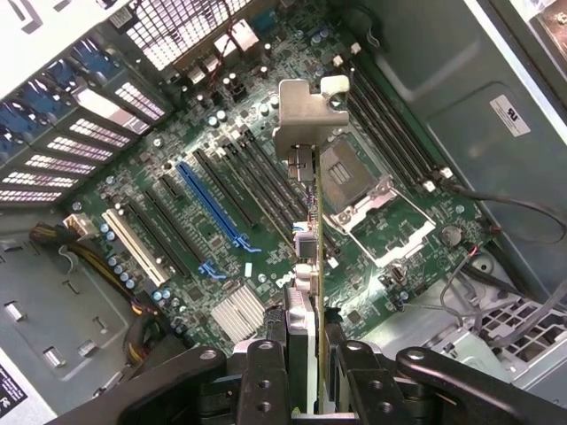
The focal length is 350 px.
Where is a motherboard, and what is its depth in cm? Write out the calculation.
Pixel: (198, 212)
Edge pixels: (180, 95), (381, 322)
Size in the image = sqrt((381 - 180)^2 + (322 - 95)^2) = 303 px
Actual size ≈ 29.4 cm
Depth = focal length * actual size / size in the image = 350 * 29.4 / 303 = 34.0 cm
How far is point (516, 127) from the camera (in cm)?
23.1
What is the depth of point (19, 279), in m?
0.241
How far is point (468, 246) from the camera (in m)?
0.340
